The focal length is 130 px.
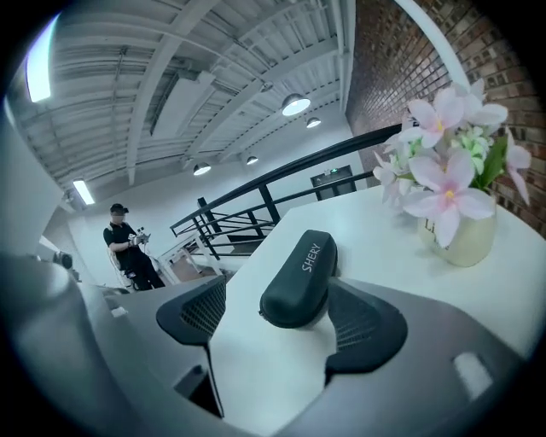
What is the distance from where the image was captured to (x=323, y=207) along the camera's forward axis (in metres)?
0.450

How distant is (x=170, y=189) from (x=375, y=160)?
6.171m

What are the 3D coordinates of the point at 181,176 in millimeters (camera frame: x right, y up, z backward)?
(-3398, 1411, -3930)

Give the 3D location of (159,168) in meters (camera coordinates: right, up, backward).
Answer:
(-3.838, 1.555, -3.276)

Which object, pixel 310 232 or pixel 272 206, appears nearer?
pixel 310 232

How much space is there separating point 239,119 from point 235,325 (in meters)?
4.325

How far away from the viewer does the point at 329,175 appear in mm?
5249

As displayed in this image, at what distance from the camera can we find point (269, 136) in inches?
213.36

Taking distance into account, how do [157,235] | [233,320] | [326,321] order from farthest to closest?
[157,235]
[233,320]
[326,321]

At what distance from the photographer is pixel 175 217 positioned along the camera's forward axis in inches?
144.47

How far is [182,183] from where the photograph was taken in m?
3.982

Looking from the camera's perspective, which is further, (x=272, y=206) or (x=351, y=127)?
(x=351, y=127)

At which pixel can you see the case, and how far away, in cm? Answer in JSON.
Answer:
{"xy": [299, 276], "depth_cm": 13.6}

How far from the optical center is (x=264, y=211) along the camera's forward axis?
5.956m

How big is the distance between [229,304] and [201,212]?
5.410 ft

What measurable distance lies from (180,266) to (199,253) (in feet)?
3.715

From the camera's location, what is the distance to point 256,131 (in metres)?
4.109

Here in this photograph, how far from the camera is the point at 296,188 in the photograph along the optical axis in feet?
19.774
